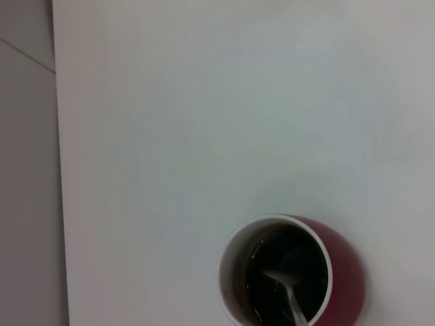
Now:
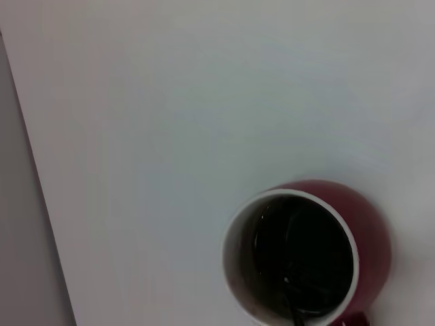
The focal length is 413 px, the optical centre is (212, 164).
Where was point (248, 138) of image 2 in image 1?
[254, 182]
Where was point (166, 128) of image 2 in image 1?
[185, 166]
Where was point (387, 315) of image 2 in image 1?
out of view
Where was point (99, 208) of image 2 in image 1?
[112, 230]
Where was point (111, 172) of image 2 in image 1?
[129, 200]
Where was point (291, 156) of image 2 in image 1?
[288, 201]
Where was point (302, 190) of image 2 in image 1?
[293, 217]
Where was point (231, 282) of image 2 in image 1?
[223, 289]
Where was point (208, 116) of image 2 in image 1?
[222, 160]
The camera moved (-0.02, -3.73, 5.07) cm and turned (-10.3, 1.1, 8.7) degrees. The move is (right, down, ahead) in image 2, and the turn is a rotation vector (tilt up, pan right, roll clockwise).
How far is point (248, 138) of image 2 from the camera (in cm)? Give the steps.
Match in image 1: (254, 182)
Lens distortion: small
With the camera's turn undone = (254, 182) rotated by (10.3, -1.1, -8.7) degrees = (243, 102)
Shift in y = 102 - 138 = -36 px
Pixels from centre = 102 - 164 = -62 px
Depth = (focal length × move down - pixels from centre × move ahead) / shift = (413 × (-3.73) - (-62) × 5.07) / (-36) = (-1540.49 - (-314.34)) / (-36) = -1226.15 / (-36) = 34.1 cm
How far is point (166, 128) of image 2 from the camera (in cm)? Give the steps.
Match in image 1: (185, 166)
Lens distortion: small
With the camera's turn undone = (185, 166) rotated by (10.3, -1.1, -8.7) degrees = (172, 96)
Shift in y = 96 - 128 = -32 px
Pixels from centre = 96 - 164 = -68 px
Depth = (focal length × move down - pixels from centre × move ahead) / shift = (413 × (-3.73) - (-68) × 5.07) / (-32) = (-1540.49 - (-344.76)) / (-32) = -1195.73 / (-32) = 37.4 cm
